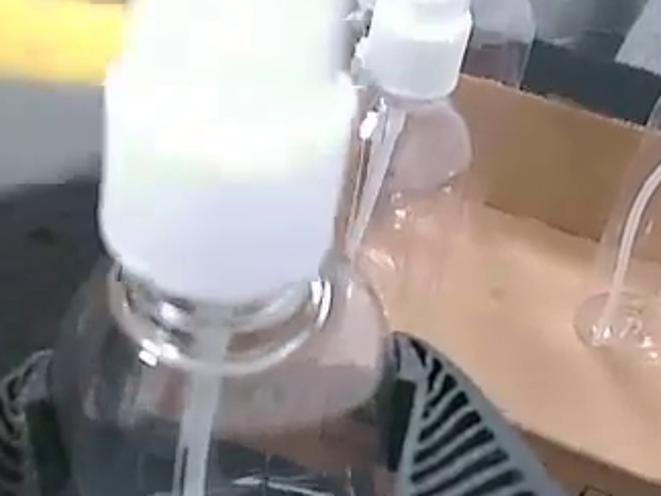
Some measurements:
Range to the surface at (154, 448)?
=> Roughly 106 millimetres from the viewpoint.
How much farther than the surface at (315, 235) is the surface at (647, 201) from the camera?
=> That's about 175 millimetres.
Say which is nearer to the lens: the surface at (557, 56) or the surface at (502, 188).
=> I'd say the surface at (502, 188).
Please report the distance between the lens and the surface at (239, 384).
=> About 103 millimetres.
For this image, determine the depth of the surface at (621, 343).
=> About 300 millimetres from the camera.
